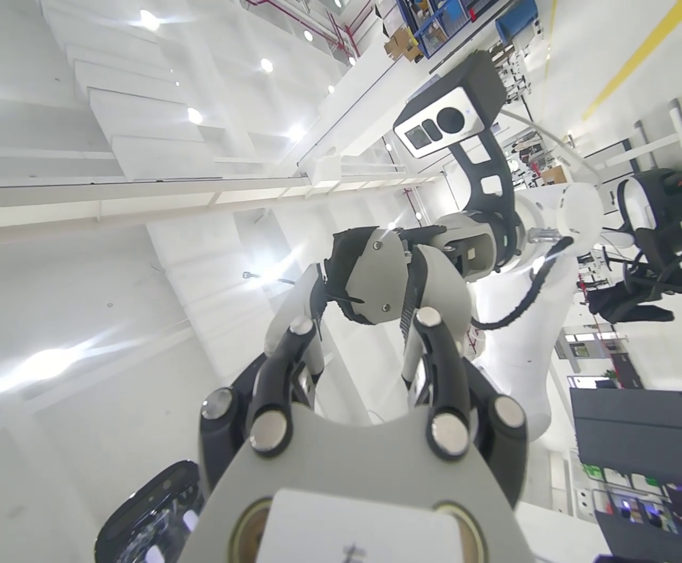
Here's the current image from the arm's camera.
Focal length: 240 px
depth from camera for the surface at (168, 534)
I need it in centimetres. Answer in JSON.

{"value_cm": 37.9}

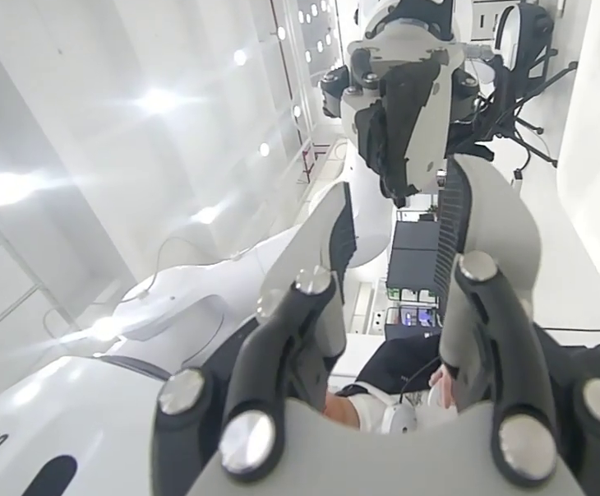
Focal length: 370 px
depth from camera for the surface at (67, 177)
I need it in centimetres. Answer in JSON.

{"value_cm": 461.3}

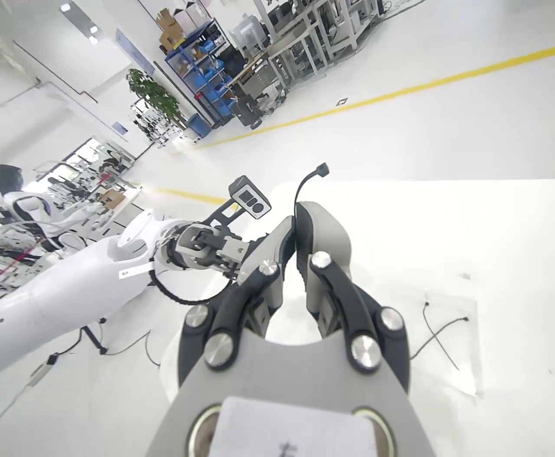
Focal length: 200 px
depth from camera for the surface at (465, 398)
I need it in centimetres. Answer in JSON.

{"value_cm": 21.1}

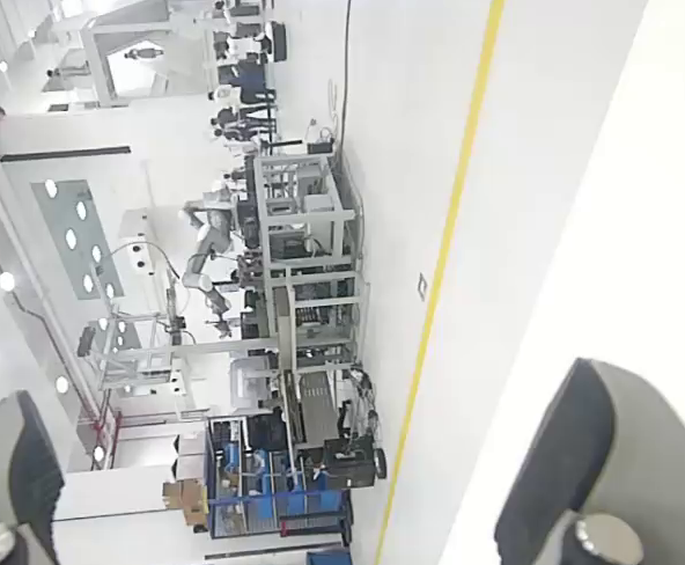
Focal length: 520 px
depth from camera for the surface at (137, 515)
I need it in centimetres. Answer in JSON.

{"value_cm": 513.6}

